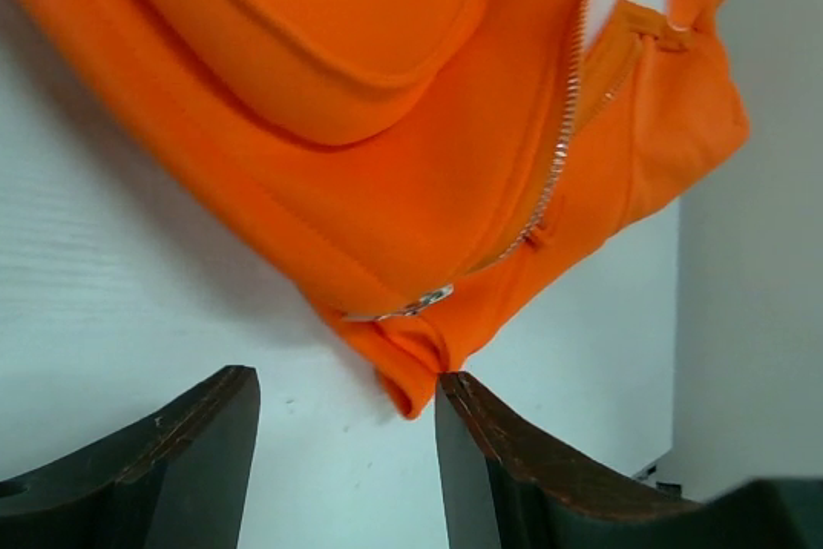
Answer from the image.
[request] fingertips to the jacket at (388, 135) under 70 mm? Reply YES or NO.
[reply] NO
